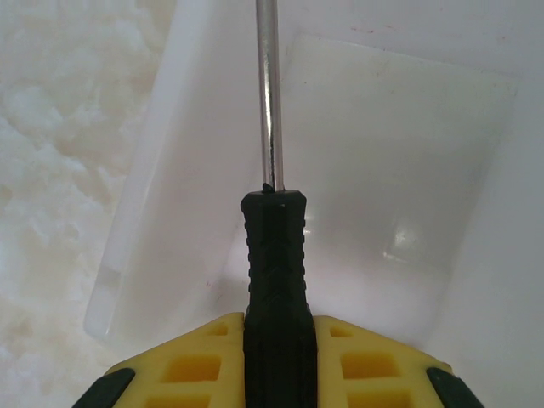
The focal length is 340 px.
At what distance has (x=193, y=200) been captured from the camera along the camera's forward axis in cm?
11.1

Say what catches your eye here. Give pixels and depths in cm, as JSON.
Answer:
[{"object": "screwdriver", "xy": [276, 255], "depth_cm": 7.6}]

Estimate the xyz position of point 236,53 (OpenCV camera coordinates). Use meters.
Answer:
(-0.011, -0.049, 0.105)

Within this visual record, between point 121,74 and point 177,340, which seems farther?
point 121,74

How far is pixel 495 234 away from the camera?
14.0 cm

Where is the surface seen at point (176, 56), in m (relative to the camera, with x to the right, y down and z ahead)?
(-0.026, -0.041, 0.090)

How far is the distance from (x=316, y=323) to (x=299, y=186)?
0.085 m

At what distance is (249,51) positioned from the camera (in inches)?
4.41

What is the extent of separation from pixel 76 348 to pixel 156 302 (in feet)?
0.387

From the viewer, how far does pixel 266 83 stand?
86 millimetres

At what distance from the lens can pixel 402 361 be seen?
66 millimetres

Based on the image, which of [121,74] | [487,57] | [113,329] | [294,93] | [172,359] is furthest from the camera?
[121,74]

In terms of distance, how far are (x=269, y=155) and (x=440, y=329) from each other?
4.60 inches

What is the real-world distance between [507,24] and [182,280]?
0.142 metres

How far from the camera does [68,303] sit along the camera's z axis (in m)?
0.191

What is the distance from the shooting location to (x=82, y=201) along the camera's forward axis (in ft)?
0.624

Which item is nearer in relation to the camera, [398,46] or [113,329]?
[113,329]

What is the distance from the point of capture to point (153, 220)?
94 mm
